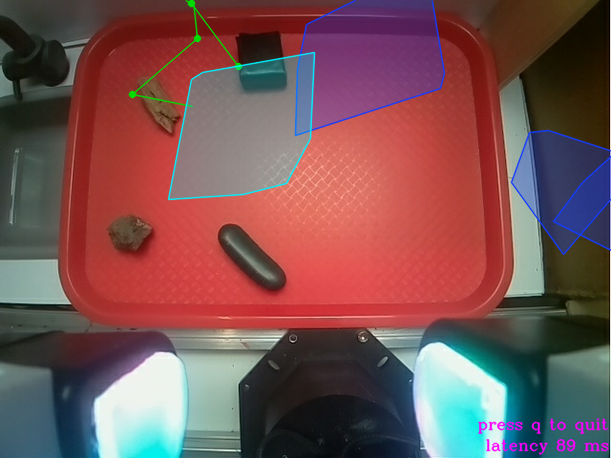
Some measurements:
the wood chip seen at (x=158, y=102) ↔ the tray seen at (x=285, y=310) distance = 234 millimeters
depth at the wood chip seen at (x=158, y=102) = 301 millimeters
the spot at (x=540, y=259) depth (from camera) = 295 millimeters
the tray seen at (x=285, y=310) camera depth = 281 millimeters
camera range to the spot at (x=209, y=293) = 290 millimeters
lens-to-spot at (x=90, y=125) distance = 307 millimeters
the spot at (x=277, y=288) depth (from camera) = 277 millimeters
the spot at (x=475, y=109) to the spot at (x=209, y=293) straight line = 315 millimeters
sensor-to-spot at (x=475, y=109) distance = 302 millimeters
